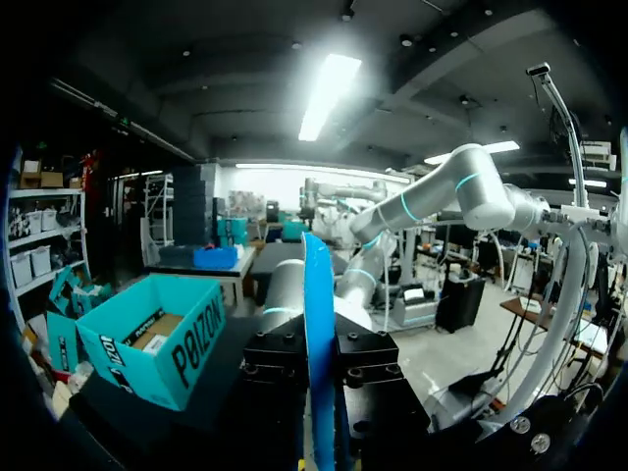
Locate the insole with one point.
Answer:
[316,294]

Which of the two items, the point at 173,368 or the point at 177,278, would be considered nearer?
the point at 173,368

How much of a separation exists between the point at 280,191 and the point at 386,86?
355.6 centimetres

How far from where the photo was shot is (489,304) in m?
2.177

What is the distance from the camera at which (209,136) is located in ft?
13.996

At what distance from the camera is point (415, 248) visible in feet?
7.221

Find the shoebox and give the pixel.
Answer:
(147,338)

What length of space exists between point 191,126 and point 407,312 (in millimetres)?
5210

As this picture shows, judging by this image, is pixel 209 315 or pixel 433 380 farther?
pixel 433 380

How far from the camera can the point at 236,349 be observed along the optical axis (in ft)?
1.603

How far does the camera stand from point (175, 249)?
149.1cm

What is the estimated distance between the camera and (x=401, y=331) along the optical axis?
1837 mm

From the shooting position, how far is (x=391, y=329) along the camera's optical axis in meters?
1.763

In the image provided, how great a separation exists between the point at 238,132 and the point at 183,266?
4.096 m

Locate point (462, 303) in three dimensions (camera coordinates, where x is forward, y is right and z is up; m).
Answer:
(1.640, 1.410, -0.612)

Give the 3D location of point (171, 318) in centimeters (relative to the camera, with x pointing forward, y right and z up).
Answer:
(55.4, -52.4, -26.9)

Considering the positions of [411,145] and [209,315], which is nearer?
[209,315]

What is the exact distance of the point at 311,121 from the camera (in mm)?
2737

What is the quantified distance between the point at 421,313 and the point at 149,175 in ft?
19.468
